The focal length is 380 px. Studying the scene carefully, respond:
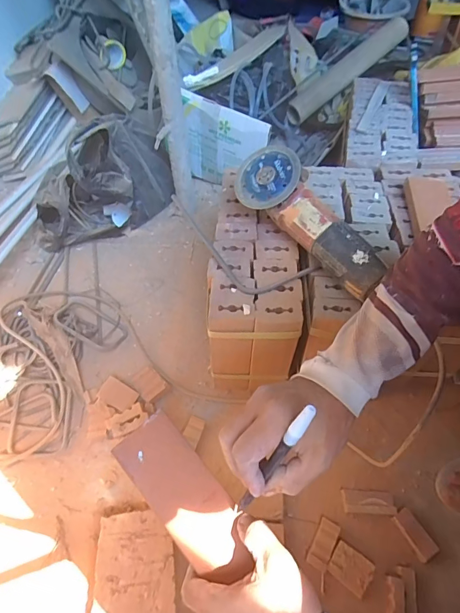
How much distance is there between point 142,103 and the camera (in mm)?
1147

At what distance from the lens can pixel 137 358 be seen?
72.1cm

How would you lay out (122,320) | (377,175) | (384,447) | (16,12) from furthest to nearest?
1. (16,12)
2. (122,320)
3. (377,175)
4. (384,447)

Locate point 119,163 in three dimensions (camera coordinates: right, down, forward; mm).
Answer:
(-237, -306, 812)

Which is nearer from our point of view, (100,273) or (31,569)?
(31,569)

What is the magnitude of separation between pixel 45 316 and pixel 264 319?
42.3 centimetres

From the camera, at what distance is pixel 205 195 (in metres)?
1.03

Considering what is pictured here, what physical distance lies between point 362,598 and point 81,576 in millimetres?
385

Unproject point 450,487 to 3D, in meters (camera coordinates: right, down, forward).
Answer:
(0.331, 0.272, 0.567)

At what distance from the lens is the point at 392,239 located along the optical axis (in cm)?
59.1

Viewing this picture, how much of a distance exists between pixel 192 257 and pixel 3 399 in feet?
1.54

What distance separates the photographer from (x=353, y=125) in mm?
795

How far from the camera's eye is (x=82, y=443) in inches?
24.99

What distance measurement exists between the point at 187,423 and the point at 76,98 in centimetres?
98.3

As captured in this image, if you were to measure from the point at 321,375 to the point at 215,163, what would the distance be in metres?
0.77

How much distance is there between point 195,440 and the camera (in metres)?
0.62

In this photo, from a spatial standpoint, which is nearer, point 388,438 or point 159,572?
point 159,572

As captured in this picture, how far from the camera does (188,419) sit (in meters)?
0.65

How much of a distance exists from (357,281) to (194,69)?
0.95m

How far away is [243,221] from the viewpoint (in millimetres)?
609

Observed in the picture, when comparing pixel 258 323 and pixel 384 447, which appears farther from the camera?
pixel 384 447

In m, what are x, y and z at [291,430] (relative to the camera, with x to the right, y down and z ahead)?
(0.045, 0.091, 0.279)

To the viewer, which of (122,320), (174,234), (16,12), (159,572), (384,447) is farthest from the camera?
(16,12)
